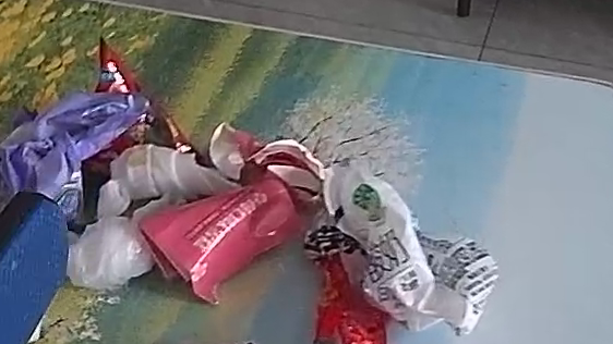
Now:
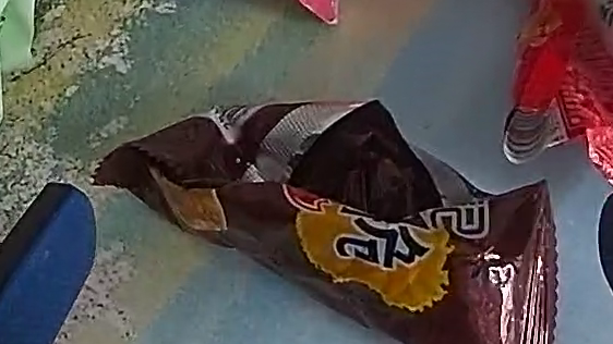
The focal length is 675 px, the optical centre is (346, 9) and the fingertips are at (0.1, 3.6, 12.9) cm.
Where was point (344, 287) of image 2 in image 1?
out of view
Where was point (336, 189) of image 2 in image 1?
out of view
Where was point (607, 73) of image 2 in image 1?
[366, 313]
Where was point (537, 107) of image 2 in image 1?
[328, 336]
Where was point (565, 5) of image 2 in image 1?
[339, 282]
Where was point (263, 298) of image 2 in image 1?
out of view
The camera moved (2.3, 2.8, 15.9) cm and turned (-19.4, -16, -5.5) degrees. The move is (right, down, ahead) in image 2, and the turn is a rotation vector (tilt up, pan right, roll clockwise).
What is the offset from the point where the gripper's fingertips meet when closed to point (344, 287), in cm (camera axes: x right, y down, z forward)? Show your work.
Same point in image 1: out of view, so can't triangulate
Depth by eye ≈ 12.4 cm
Right of the camera ≈ 0.0 cm
Down from the camera ≈ 5.4 cm
Offset = (right, down, depth) - fingertips = (0.0, 5.4, 12.4) - (0.1, 3.6, 12.9) = (-0.1, 1.8, -0.5) cm
Is that point where the fingertips would close? maybe
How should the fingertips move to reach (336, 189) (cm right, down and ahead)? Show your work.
Same point in image 1: out of view, so can't triangulate
Depth by eye ≈ 13.3 cm
Right of the camera ≈ -0.2 cm
Down from the camera ≈ 3.7 cm
Offset = (right, down, depth) - fingertips = (-0.2, 3.7, 13.3) - (0.1, 3.6, 12.9) = (-0.3, 0.1, 0.4) cm
Is that point where the fingertips would close? yes
